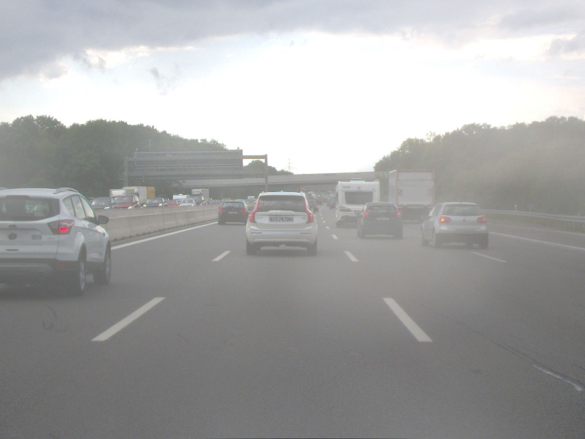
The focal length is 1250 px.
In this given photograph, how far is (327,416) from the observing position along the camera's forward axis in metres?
8.94

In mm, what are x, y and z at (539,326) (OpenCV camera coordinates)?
(2991, 1292, 15164)

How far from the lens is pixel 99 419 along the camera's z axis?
8.80 metres

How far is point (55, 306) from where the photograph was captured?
57.7ft

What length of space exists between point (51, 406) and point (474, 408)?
3.11 meters

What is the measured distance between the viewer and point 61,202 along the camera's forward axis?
17268mm

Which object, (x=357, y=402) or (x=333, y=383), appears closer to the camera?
(x=357, y=402)

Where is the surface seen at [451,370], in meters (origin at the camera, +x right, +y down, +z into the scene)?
(1.43, 1.34, 11.27)

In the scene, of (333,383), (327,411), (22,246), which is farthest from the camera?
(22,246)

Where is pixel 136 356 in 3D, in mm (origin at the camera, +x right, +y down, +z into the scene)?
(-1534, 1339, 12303)

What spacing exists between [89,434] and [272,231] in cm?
2407

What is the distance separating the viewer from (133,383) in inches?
415

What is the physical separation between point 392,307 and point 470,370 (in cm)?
675

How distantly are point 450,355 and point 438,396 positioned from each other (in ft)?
8.15

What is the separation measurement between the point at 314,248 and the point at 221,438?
80.6 feet

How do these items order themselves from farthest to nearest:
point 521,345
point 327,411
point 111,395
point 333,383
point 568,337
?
point 568,337 → point 521,345 → point 333,383 → point 111,395 → point 327,411

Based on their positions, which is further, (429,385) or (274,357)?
(274,357)

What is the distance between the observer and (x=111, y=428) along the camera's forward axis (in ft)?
27.5

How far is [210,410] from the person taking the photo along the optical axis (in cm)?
926

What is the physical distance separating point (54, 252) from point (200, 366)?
20.7 ft

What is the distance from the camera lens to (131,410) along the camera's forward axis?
9.18 m

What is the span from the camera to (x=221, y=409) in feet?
30.2

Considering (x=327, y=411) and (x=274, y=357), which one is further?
(x=274, y=357)
